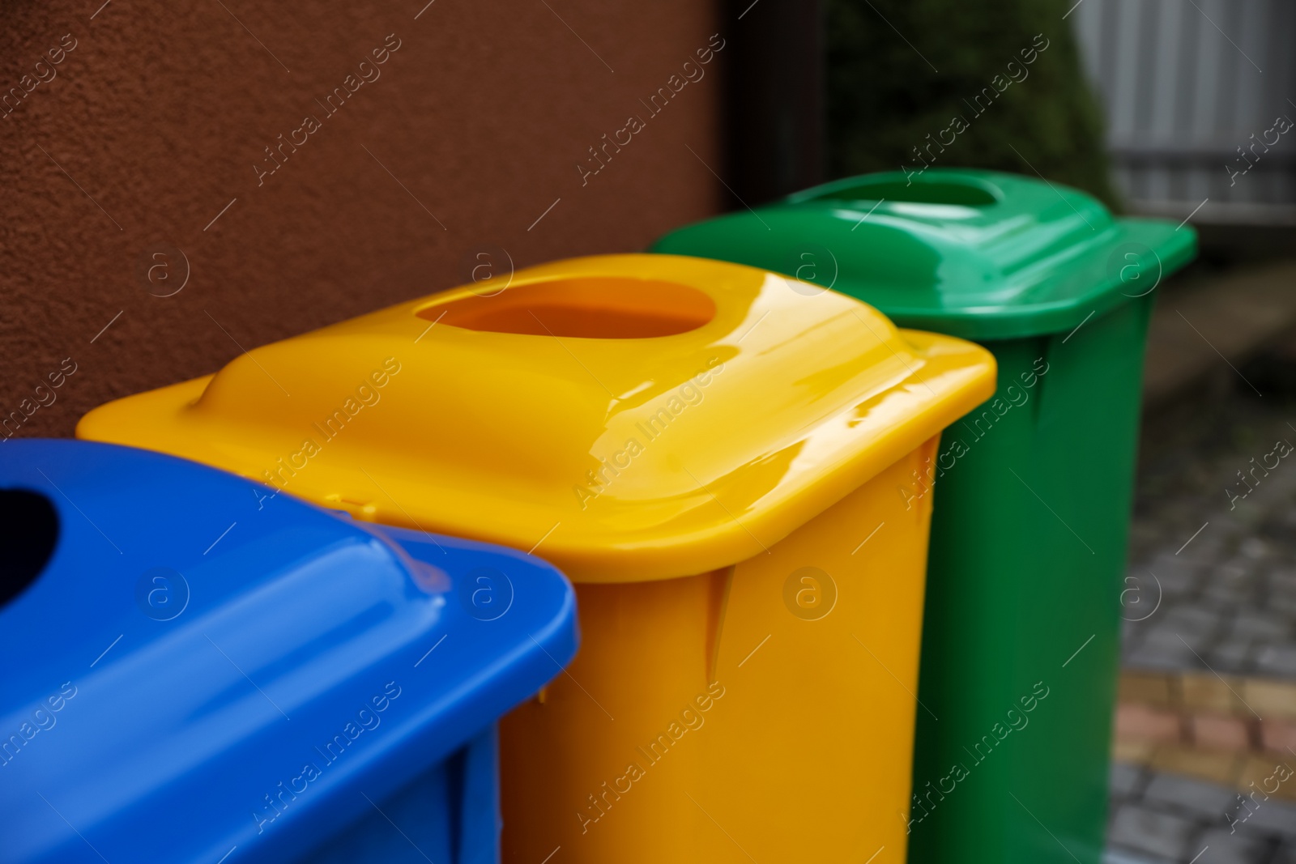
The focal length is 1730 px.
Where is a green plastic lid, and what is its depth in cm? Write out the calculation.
Location: (952, 250)
Edge pixels: (656, 242), (1185, 261)
Size in pixels = sqrt((1185 - 656)**2 + (261 - 242)**2) = 529 px
True size ~ 52.7 cm
Distance = focal length * true size / size in pixels = 1730 * 52.7 / 529 = 172.3 cm
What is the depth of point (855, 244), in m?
1.694
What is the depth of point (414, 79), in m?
2.028
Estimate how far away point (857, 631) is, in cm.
146.0
